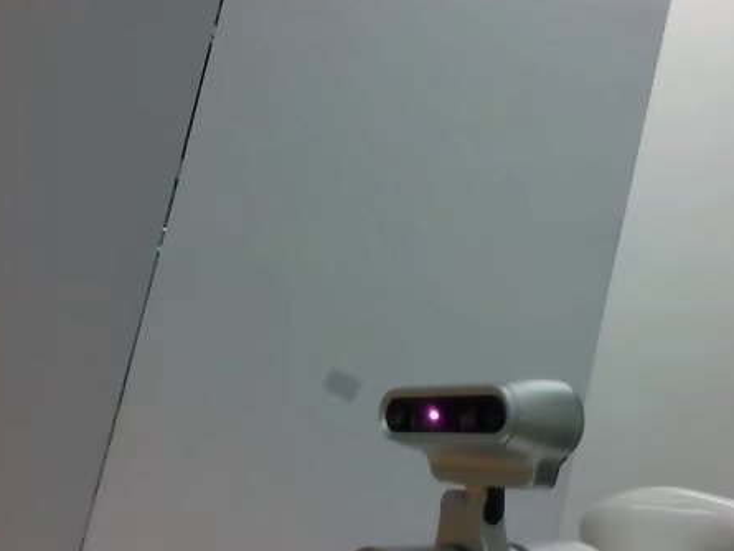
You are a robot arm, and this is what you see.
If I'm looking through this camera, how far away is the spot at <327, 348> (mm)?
885 mm
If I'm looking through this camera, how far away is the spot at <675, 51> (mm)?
2707 mm
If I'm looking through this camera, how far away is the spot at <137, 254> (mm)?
888 mm
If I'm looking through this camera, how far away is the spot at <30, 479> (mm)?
781 mm
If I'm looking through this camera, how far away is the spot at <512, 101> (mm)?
893 mm
